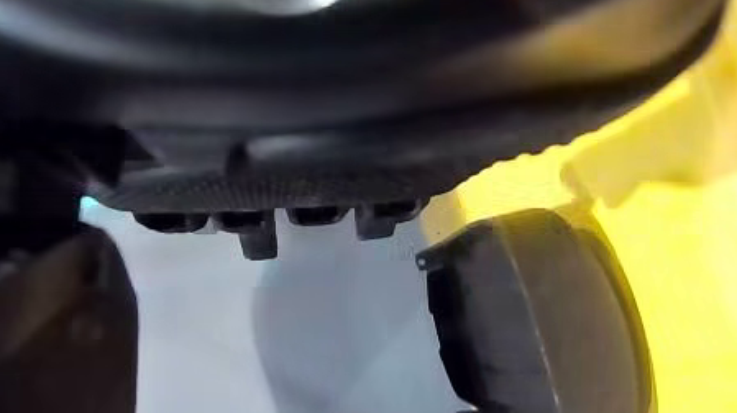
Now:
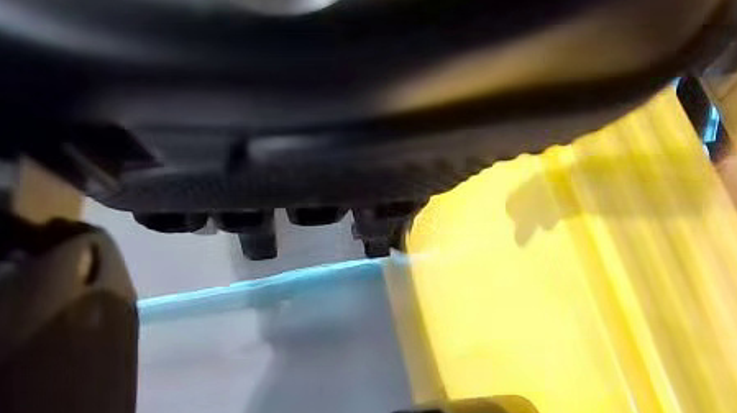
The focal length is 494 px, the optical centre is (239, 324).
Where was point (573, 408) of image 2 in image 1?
[638, 194]
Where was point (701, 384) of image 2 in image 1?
out of view
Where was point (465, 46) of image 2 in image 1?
on the gripper
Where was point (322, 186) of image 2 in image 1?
on the gripper
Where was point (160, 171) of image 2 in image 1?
on the gripper
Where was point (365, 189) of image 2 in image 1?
on the gripper
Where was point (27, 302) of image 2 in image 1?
on the gripper
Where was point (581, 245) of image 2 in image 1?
out of view
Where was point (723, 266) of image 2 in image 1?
out of view
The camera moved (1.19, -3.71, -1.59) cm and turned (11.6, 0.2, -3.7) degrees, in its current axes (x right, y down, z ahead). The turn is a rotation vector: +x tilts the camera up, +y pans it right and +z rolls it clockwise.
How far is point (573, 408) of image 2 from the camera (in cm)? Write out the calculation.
In image 1: (638, 194)
Lens distortion: small
Without the rotation = (638, 194) rotated by (-11.6, -0.2, 3.7) degrees = (629, 322)
Shift in y = 322 - 408 = -86 px
Pixels from centre = 322 - 324 = -2 px
Depth = (focal length * move down - pixels from centre * move ahead) / shift = (494 * (-3.71) - (-2) * (-1.59)) / (-86) = (-1832.74 - 3.18) / (-86) = -1835.92 / (-86) = 21.3 cm
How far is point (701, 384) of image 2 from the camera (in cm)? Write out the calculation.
In image 1: out of view, so can't triangulate
Depth: about 14.0 cm
